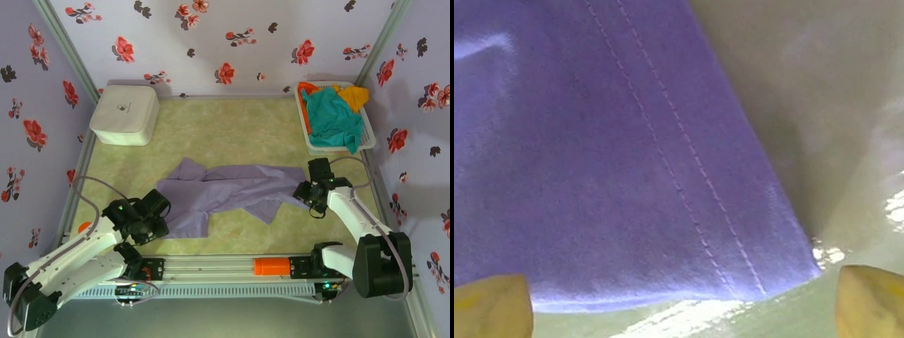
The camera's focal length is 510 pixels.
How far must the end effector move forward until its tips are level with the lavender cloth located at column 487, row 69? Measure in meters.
0.043 meters.

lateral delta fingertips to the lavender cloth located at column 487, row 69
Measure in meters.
Left by 0.046 meters.

